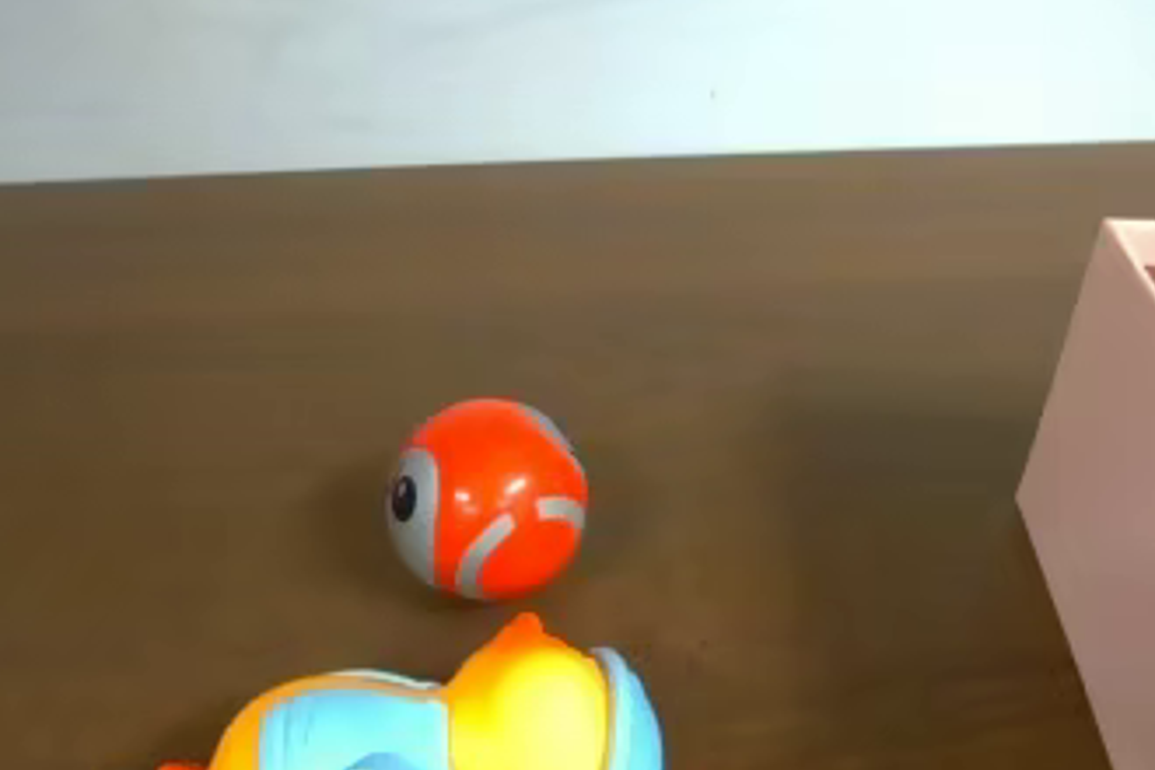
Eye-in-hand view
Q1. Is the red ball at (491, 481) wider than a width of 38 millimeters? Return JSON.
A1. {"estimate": true}

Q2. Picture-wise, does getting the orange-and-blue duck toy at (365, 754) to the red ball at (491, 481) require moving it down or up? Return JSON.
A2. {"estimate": "up"}

